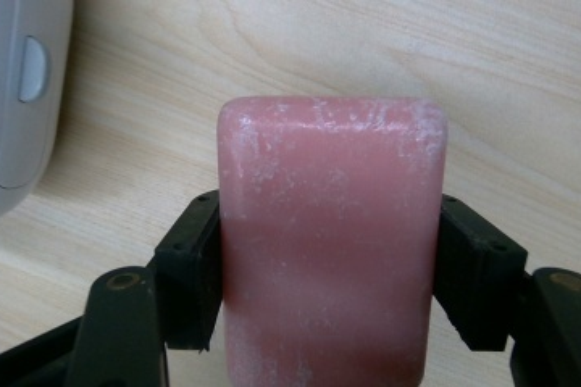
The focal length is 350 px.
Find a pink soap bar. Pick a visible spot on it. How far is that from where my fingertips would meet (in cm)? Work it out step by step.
Where the fingertips would meet: pixel (320, 220), depth ~ 11.2 cm
Pink soap bar: pixel (330, 162), depth ~ 7.4 cm
Ahead = object depth - fingertip depth = 7.4 - 11.2 = -3.8 cm
Right of the fingertips ~ -0.1 cm
Down from the fingertips ~ -1.5 cm
Total distance = sqrt(ahead**2 + right**2 + down**2) = sqrt((-3.8)**2 + (-0.1)**2 + (-1.5)**2) = 4.1 cm
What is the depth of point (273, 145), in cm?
7.4
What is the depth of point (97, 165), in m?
0.16
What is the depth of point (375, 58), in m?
0.14
